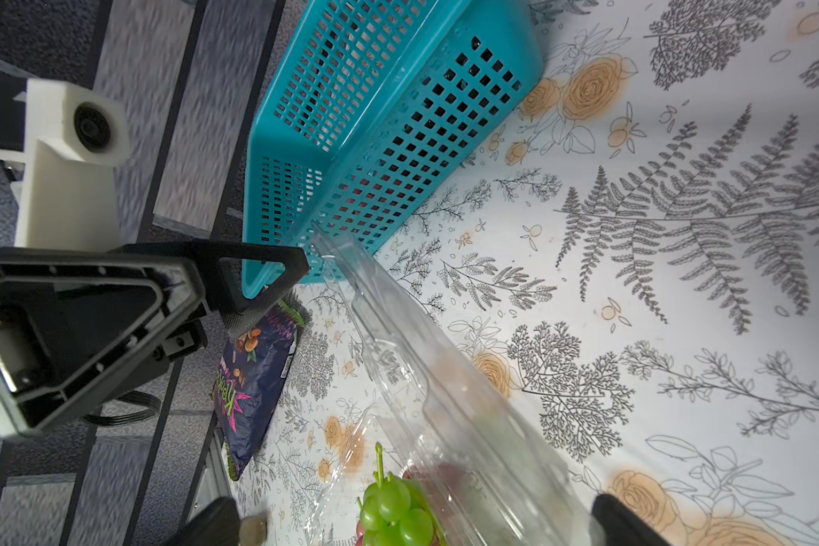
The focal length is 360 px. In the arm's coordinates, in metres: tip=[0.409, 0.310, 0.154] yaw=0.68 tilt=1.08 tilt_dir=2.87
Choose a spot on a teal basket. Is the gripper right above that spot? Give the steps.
Teal basket: at (406, 71)
Where the gripper would land: (613, 486)
Gap right in the image ≈ -0.039 m
Gap up in the image ≈ 0.211 m
Image right, in the arm's axes = (cos(yaw), sin(yaw)) = (cos(0.68), sin(0.68)) = (0.778, 0.629)
Image up, in the arm's axes = (-sin(yaw), cos(yaw)) = (-0.629, 0.778)
Move = gap right × image right + gap up × image up = -0.039 × (0.778, 0.629) + 0.211 × (-0.629, 0.778) = (-0.163, 0.140) m
Target = tip + move = (0.409, 0.310) + (-0.163, 0.140) = (0.246, 0.450) m
Length of the move = √((-0.163)² + 0.140²) = 0.215 m
Lined up (within 0.02 m)? 0.215 ≥ 0.02, so no
